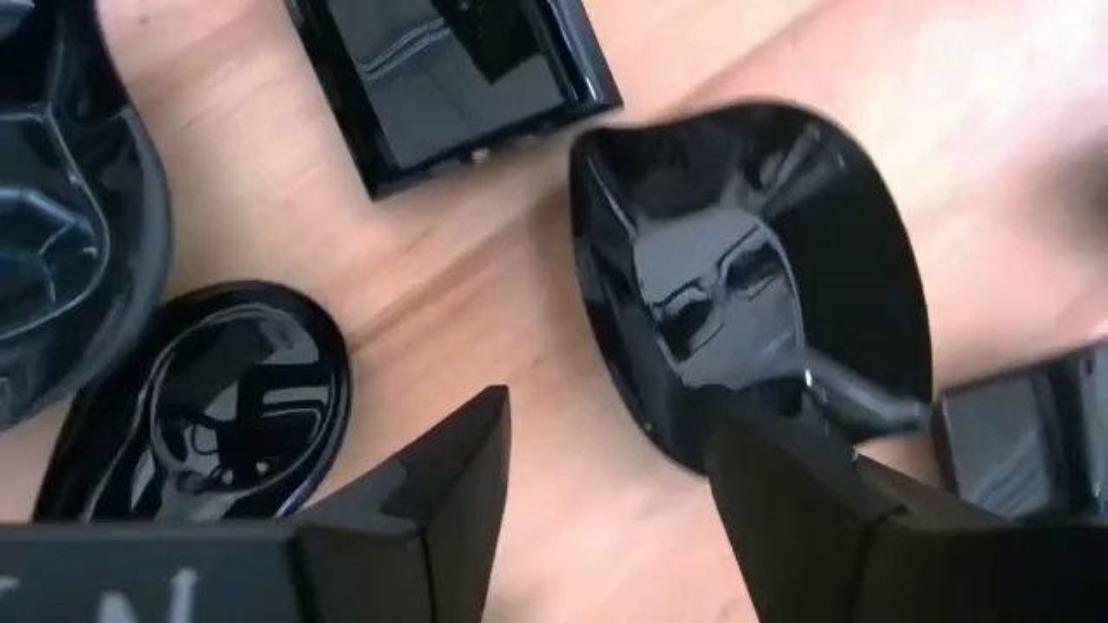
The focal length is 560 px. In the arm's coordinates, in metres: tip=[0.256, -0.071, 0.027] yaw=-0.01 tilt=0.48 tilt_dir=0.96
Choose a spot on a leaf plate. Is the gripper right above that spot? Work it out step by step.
Leaf plate: pixel (745, 276)
Going straight down, the gripper lands at: (558, 397)
Error right in the picture ≈ 0.035 m
Error up in the picture ≈ 0.028 m
Picture right, in the arm's axes = (cos(yaw), sin(yaw)) = (cos(-0.01), sin(-0.01)) = (1.000, -0.010)
Picture up, in the arm's axes = (-sin(yaw), cos(yaw)) = (0.010, 1.000)
Move = error right × picture right + error up × picture up = 0.035 × (1.000, -0.010) + 0.028 × (0.010, 1.000) = (0.035, 0.028) m
Goal = tip + move = (0.256, -0.071) + (0.035, 0.028) = (0.291, -0.043) m
Length of the move = √(0.035² + 0.028²) = 0.045 m
Lined up (within 0.02 m)? 0.045 ≥ 0.02, so no
